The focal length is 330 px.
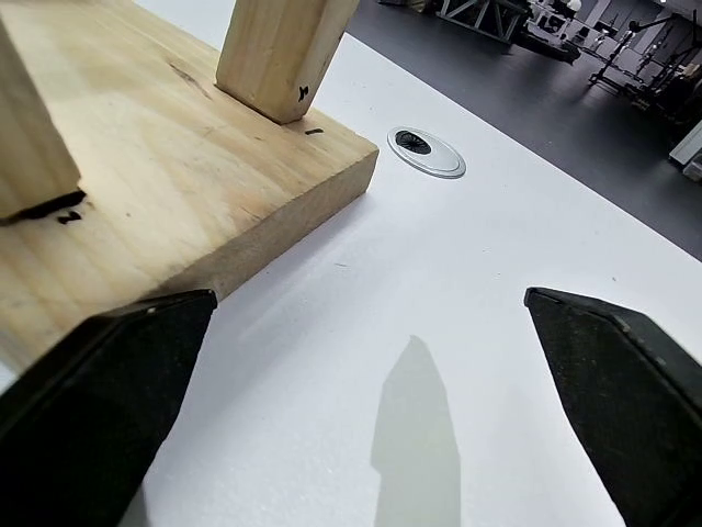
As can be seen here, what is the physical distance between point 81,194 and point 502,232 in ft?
0.63

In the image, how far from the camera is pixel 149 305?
0.228 ft

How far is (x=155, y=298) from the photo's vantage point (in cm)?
8.0

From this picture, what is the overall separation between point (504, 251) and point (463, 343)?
0.250 feet

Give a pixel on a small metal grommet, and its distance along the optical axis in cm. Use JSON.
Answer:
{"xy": [427, 152], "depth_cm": 23.5}

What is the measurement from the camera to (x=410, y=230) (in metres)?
0.17

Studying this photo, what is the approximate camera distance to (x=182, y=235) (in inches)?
3.62

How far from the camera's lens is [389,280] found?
0.470ft

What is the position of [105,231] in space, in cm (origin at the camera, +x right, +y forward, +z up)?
(-6.5, 8.5, 1.3)

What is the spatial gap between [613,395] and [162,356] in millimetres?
91

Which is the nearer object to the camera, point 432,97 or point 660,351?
point 660,351

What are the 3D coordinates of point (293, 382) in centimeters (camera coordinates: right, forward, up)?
(-2.1, 10.3, -3.1)

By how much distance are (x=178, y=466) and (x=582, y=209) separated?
11.31 inches

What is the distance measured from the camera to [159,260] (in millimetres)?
85

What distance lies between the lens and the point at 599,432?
0.222 feet

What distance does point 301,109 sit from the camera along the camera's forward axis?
0.515 feet

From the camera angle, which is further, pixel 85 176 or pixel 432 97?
pixel 432 97

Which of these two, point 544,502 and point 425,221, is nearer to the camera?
point 544,502
